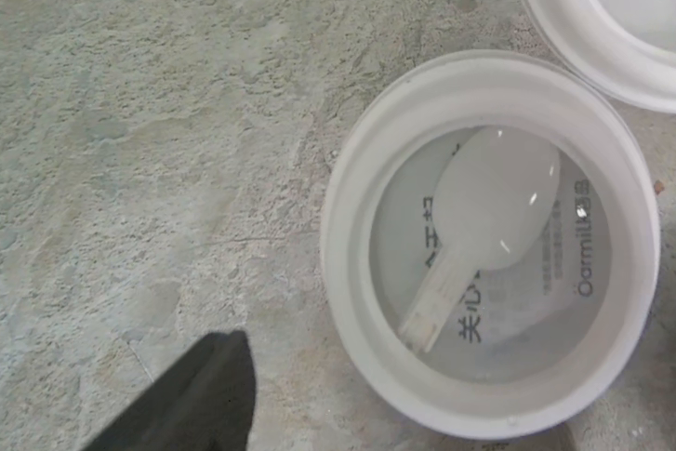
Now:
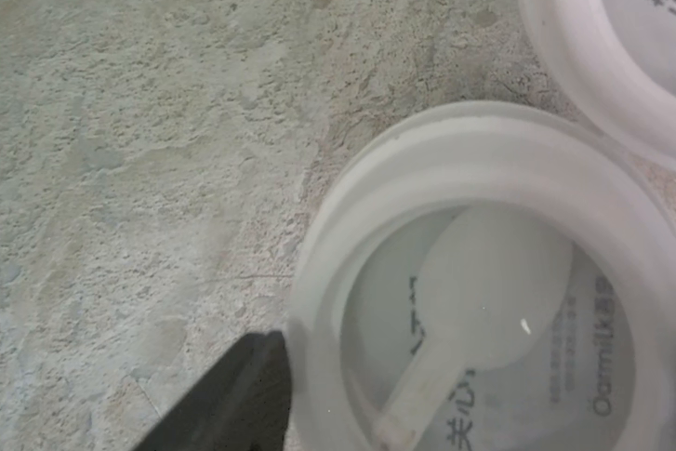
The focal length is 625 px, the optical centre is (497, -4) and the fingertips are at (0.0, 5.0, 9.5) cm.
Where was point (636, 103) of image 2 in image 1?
[608, 42]
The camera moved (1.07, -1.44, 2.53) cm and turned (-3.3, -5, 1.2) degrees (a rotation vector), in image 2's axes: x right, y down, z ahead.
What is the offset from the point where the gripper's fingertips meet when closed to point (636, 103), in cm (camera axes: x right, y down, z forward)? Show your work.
In image 1: (608, 42)
Lens distortion: small
With the camera's turn undone = (608, 42) rotated by (3.3, 5, -1.2) degrees = (666, 3)
Parallax in y = 3 - 103 = -100 px
Pixels from centre = 3 - (-4) = 7 px
Depth = (focal length * move down - pixels from centre * move ahead) / parallax = (625 * (-1.44) - 7 * 2.53) / (-100) = (-900 - 17.71) / (-100) = -917.71 / (-100) = 9.2 cm
Right of the camera = (x - centre x) * depth / focal length = (636 - 497) * 9.2 / 625 = 2.0 cm
Down from the camera = (y - centre y) * depth / focal length = (103 - (-4)) * 9.2 / 625 = 1.6 cm
Offset = (right, down, depth) - fingertips = (2.0, 1.6, 9.2) - (0.0, 5.0, 9.5) = (2.0, -3.4, -0.3) cm
Would closing now pinch that exact spot? no
